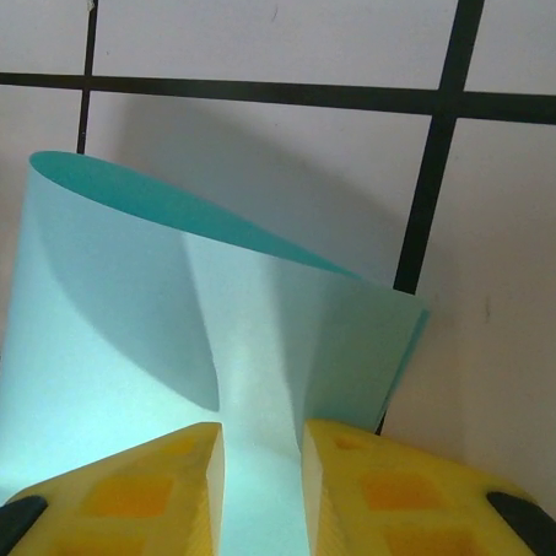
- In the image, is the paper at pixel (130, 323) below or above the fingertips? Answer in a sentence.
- The paper at pixel (130, 323) appears above the fingertips in the image.
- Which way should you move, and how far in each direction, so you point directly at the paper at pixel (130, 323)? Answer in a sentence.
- The alignment correction needed for the paper at pixel (130, 323) in the gripper's own frame is 1.1 inches left and 0.6 inches up.
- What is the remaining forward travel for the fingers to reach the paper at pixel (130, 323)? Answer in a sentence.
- Ignoring sideways offset, the paper at pixel (130, 323) is ahead of the fingertips along the gripper's pointing direction by 0.7 inches.
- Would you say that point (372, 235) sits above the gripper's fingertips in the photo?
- Yes.
